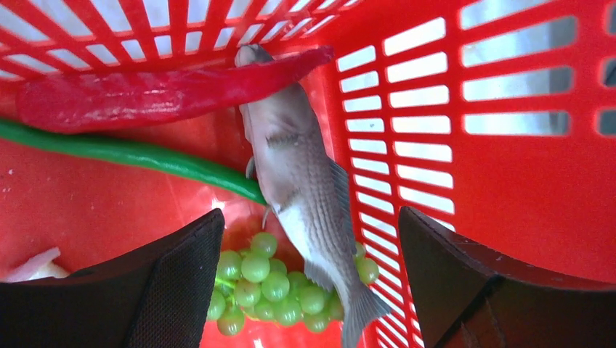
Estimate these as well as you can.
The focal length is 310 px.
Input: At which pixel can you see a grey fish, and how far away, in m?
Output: x=301, y=171, 0.188 meters
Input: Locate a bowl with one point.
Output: not in the image
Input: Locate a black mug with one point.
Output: no black mug in view
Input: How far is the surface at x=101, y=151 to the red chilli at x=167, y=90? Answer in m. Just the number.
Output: 0.054
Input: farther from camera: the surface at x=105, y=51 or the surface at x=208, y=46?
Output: surface at x=208, y=46
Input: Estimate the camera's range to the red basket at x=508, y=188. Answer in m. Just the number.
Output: 0.131
